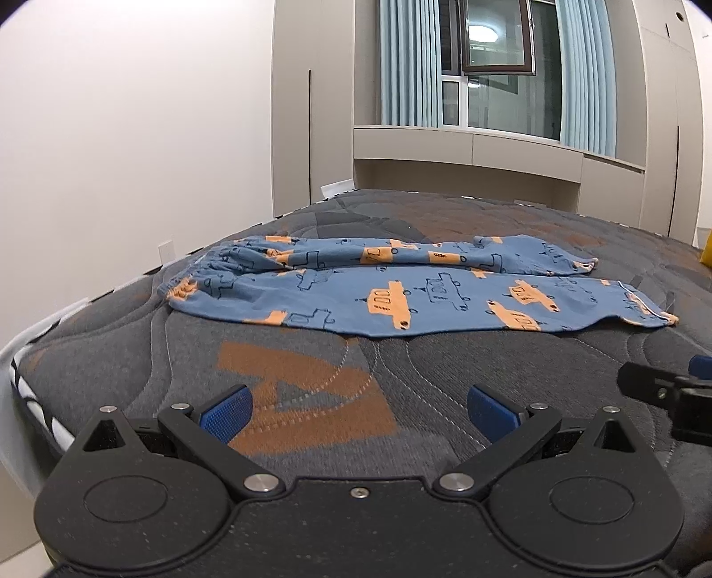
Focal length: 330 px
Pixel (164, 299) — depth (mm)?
343mm

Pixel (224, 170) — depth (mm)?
1614mm

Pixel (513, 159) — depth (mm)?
1611mm

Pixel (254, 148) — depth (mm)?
1816mm

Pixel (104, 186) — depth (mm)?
954mm

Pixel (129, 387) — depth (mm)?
199mm

